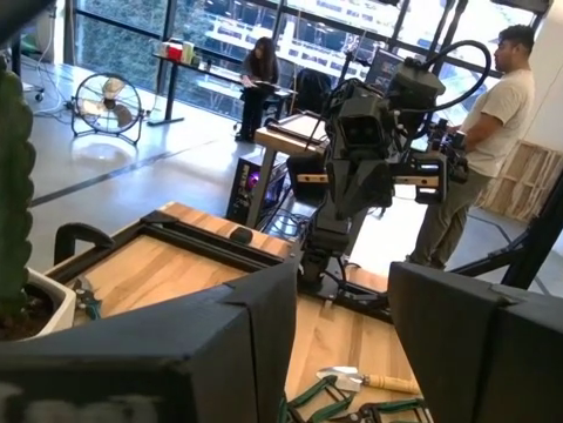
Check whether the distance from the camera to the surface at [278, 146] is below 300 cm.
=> yes
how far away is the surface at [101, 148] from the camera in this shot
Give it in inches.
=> approximately 143.5 in
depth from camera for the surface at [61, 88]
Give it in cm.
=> approximately 428.1 cm
